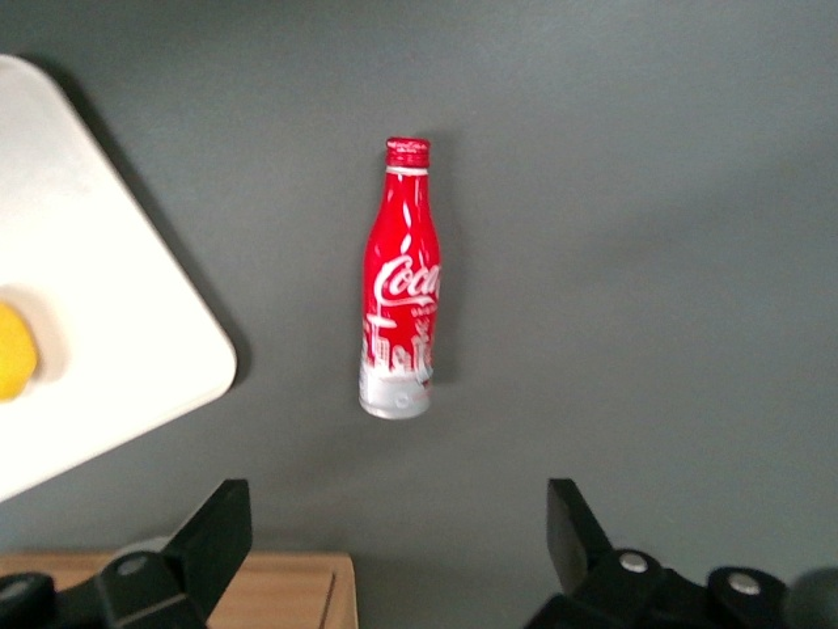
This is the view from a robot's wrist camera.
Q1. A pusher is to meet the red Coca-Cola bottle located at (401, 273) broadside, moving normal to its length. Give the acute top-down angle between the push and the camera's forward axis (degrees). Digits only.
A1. 86

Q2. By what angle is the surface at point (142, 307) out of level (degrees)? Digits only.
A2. 1

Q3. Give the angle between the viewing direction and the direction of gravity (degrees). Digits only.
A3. 19

